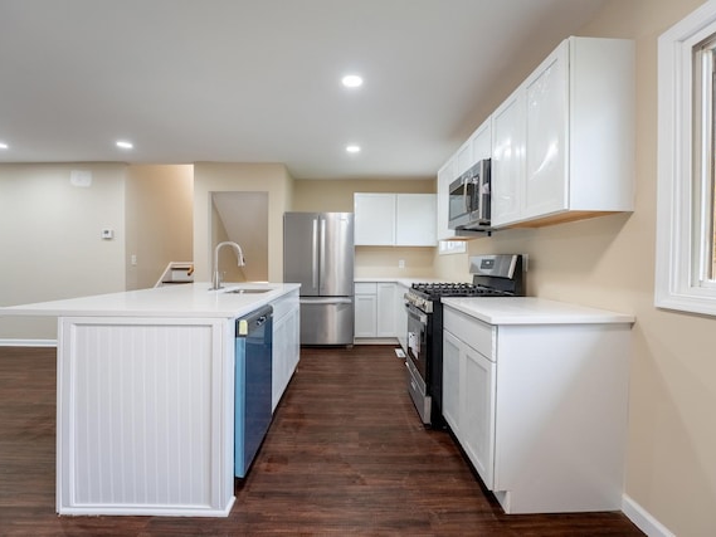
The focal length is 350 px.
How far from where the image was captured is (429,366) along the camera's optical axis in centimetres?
235

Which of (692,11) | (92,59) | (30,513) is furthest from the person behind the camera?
(92,59)

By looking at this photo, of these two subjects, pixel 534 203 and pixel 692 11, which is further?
pixel 534 203

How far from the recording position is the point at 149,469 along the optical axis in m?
1.54

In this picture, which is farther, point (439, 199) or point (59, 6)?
point (439, 199)

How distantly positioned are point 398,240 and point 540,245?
2.72 metres

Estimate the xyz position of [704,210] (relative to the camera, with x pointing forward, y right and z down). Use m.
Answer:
(1.29, 1.27, -0.21)

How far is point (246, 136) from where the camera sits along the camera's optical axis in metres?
3.48

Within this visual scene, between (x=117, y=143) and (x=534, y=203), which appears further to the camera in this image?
(x=117, y=143)

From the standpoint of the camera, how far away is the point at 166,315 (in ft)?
4.98

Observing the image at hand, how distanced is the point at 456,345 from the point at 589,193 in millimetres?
1017

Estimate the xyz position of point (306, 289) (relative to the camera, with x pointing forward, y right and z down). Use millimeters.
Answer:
(4525, -658, 274)

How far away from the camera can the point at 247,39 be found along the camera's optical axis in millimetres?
1965

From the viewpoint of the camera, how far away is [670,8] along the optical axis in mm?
1358

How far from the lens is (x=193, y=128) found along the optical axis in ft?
10.8

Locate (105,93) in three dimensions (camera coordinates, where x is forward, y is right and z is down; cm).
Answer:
(262, -187, -129)

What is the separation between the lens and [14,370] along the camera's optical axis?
3.54 meters

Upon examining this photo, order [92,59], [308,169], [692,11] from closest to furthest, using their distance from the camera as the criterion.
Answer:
1. [692,11]
2. [92,59]
3. [308,169]

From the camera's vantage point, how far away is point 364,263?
17.2ft

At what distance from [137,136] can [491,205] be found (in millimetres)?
3414

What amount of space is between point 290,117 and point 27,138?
283 centimetres

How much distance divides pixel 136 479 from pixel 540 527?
175 cm

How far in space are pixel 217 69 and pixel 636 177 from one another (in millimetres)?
2410
